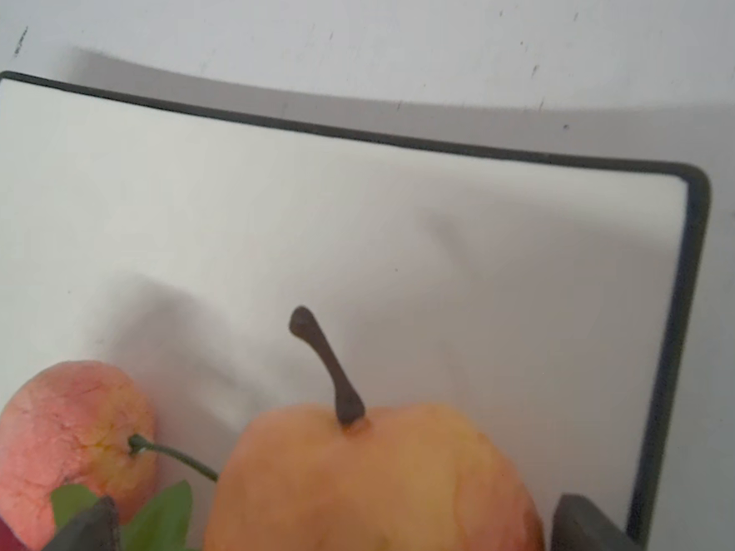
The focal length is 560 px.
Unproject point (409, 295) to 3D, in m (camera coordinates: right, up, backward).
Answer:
(0.009, -0.004, -0.144)

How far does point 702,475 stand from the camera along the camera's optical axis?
123 mm

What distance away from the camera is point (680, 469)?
0.124 meters

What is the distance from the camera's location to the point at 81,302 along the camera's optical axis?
0.567 feet

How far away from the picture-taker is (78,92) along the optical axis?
7.74 inches

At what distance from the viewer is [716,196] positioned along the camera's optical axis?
0.437 ft

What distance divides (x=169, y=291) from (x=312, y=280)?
4.6cm

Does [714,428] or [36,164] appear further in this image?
[36,164]

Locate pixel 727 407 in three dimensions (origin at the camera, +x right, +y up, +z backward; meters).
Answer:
(0.069, -0.023, -0.125)

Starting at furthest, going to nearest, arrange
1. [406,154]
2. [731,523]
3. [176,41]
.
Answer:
1. [176,41]
2. [406,154]
3. [731,523]

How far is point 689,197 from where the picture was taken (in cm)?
13.4

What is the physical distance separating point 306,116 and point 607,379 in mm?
103

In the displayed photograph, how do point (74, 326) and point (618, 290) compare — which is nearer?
point (618, 290)

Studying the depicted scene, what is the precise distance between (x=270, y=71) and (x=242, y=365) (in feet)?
0.293

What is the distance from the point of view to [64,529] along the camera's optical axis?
0.270 feet

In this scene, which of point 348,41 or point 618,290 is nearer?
point 618,290

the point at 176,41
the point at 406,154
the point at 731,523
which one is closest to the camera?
the point at 731,523

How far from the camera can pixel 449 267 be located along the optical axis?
0.143 m

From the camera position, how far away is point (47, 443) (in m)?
0.121

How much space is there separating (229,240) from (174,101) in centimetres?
5.8

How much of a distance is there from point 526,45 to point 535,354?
0.256 ft

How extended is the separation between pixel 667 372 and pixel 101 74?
0.201m

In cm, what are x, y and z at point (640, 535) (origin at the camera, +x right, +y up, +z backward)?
(5.1, -4.6, -12.2)
